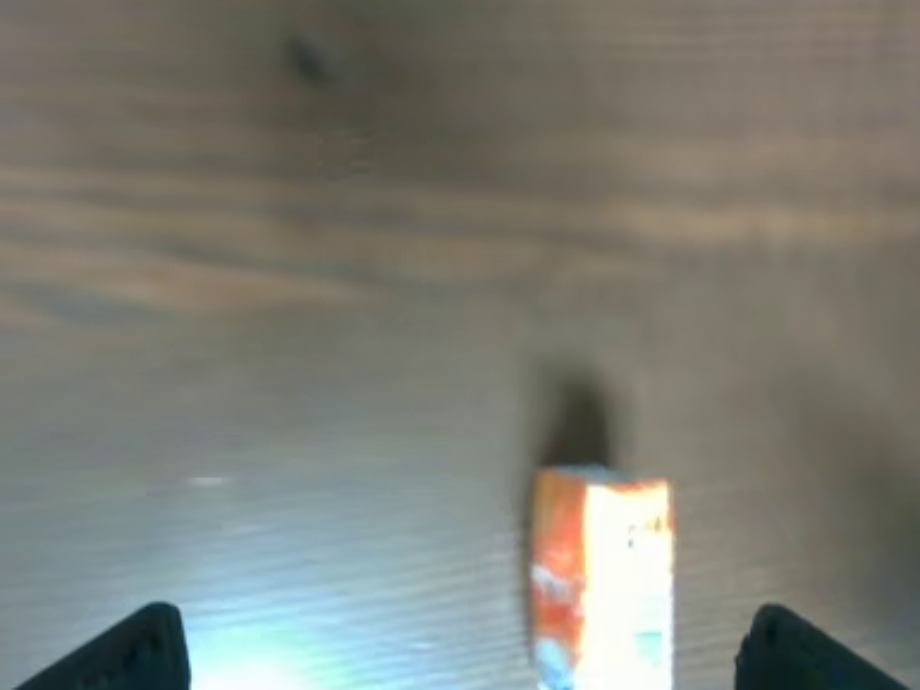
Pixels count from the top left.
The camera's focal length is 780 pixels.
Operator: Check whether the end effector's approach axis comes within 30 mm of the orange packet. Write 1 for yes and 0 for no.
Robot: 0
Operator: Suppose you drive the end effector forward by 40 mm. Would you still come up short of the orange packet? Write 1 for yes and 0 for no.
Robot: 1
